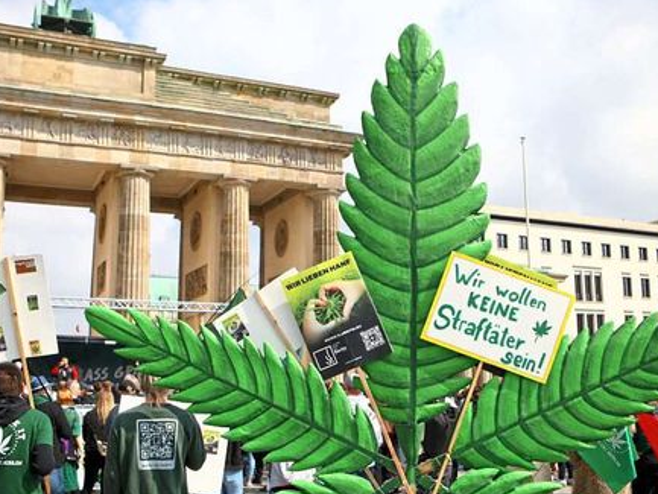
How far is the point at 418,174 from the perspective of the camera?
308 centimetres

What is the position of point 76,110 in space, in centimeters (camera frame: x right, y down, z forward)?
(-981, -531, 2890)

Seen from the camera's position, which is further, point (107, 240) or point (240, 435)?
point (107, 240)

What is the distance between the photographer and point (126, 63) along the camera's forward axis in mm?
30776

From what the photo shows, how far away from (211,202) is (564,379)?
3012 centimetres

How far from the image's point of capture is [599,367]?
9.71 feet

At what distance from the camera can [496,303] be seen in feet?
10.1

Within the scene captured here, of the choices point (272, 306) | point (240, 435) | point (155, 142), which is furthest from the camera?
point (155, 142)

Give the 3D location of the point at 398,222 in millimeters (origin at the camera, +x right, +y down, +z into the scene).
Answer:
(289, -100, 3071)

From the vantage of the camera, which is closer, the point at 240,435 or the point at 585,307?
the point at 240,435

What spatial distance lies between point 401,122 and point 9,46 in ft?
97.3

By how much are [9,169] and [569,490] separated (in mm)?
25584

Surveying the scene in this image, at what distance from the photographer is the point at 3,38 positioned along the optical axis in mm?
28757

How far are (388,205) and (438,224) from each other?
8.7 inches

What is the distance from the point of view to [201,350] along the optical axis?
292 centimetres

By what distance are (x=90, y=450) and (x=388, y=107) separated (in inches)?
322

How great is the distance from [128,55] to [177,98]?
8.37 ft

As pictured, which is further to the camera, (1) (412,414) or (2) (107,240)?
(2) (107,240)

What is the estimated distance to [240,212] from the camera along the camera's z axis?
3102 centimetres

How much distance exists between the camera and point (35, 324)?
6.77 meters

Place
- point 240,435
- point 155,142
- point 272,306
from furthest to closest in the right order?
point 155,142 → point 272,306 → point 240,435

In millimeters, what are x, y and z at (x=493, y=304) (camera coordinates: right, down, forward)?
(681, 240, 3078)

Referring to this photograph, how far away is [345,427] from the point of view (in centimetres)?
299
